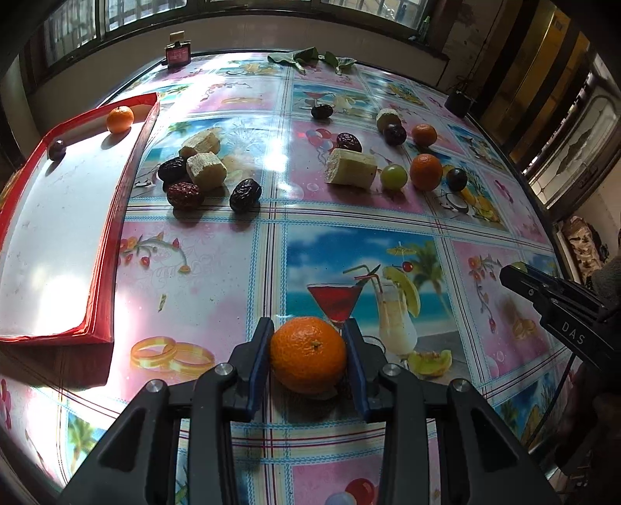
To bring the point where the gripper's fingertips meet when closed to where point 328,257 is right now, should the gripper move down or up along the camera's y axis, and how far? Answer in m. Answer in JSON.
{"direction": "up", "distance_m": 0.038}

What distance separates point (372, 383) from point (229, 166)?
193 mm

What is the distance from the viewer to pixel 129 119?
0.184 m

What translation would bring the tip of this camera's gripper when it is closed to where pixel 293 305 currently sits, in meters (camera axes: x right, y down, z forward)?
(-0.008, -0.009, 0.009)

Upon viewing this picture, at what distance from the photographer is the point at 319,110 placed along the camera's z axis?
0.768 ft

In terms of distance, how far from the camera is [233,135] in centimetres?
21.0

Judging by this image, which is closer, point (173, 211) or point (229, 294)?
point (229, 294)

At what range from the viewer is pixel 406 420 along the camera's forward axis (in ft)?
0.174

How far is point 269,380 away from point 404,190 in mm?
196

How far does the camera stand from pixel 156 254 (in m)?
0.139

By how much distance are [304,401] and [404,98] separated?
1.652ft

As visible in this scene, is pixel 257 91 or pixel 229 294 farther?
pixel 257 91

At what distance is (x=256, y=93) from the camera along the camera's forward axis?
26.8 cm

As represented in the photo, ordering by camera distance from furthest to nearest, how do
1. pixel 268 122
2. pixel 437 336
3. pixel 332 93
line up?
pixel 332 93 → pixel 268 122 → pixel 437 336

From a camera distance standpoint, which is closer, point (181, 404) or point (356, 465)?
point (181, 404)

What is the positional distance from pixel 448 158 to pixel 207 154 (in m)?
0.299

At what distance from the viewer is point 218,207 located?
165 mm

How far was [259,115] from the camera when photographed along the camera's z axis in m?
0.235

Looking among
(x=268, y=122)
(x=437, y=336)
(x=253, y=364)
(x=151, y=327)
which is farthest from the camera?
(x=268, y=122)

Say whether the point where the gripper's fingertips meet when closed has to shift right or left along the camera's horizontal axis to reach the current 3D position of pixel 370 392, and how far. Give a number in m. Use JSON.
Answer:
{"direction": "right", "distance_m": 0.021}

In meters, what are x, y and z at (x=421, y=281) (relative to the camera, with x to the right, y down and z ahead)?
(0.084, 0.014, 0.163)

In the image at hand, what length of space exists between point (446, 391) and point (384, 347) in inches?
2.69

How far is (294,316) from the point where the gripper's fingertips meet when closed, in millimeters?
10

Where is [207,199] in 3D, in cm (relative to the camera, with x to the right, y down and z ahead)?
(-7.6, -4.8, 16.7)

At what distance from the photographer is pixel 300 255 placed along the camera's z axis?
0.514ft

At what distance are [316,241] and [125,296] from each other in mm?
137

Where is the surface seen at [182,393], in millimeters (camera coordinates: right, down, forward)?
(-44, 46, 67)
